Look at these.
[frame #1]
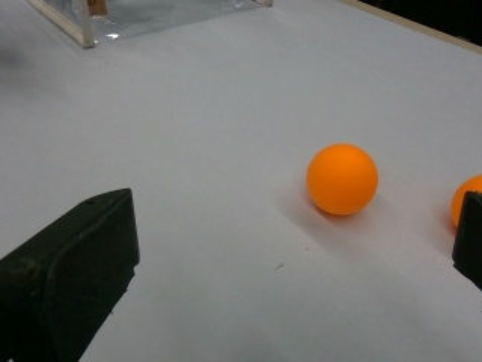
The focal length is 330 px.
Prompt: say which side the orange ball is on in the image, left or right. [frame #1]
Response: right

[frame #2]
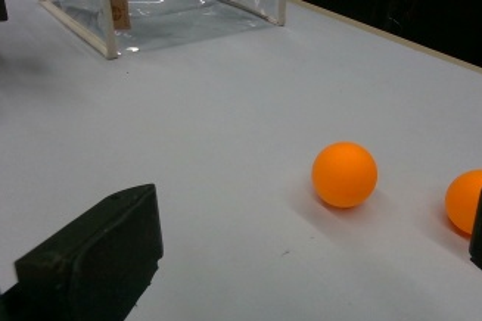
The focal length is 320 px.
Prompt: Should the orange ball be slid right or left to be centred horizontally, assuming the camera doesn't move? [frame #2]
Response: left

